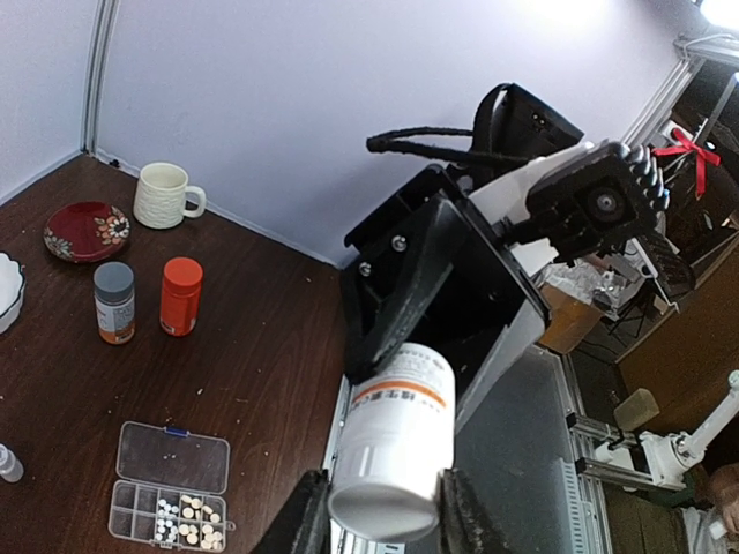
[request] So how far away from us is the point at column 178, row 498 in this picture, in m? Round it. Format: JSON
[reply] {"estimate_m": 0.35}
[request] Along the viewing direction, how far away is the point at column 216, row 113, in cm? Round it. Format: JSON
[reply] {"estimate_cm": 66}
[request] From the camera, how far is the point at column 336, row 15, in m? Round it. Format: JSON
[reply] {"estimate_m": 0.54}
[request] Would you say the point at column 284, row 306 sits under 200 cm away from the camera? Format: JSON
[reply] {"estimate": true}
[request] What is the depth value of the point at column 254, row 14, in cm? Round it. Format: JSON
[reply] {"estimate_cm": 54}
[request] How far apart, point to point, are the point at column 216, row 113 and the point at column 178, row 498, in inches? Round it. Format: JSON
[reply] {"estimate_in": 26}
